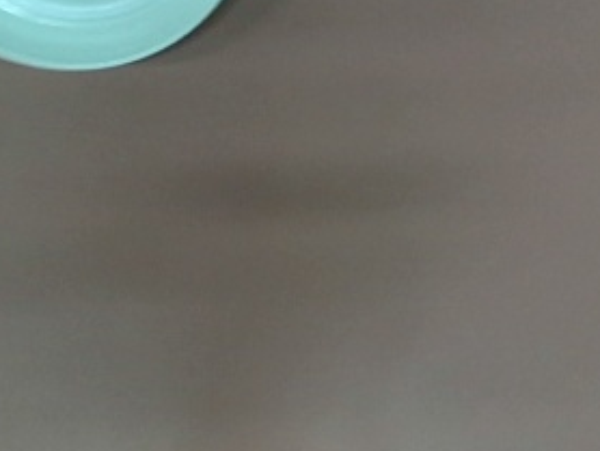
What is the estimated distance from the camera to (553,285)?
0.539 meters

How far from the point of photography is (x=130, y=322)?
552 mm

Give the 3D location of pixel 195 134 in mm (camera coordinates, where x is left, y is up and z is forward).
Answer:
(60, 53, 491)

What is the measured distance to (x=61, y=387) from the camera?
0.577 meters

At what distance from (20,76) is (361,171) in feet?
0.657

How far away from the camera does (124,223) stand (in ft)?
1.699

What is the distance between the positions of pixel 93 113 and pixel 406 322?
237mm

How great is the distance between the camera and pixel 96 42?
0.447 m

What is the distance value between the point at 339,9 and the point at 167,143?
0.127 metres

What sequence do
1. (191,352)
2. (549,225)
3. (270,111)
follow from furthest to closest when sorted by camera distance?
1. (191,352)
2. (549,225)
3. (270,111)

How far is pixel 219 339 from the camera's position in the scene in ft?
1.831

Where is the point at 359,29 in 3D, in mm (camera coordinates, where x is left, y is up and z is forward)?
(-33, 109, 461)

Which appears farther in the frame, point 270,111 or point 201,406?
point 201,406

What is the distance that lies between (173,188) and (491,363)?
0.801 ft

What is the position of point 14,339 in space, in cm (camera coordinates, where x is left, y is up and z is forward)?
(18.4, -7.4, 55.9)

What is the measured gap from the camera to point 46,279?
53.7 cm

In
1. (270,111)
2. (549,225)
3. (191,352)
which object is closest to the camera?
(270,111)

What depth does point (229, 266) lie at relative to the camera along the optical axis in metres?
0.532

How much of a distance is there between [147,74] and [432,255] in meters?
0.206

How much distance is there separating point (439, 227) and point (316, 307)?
0.096 meters

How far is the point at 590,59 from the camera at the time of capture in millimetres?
468

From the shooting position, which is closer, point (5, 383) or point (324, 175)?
point (324, 175)
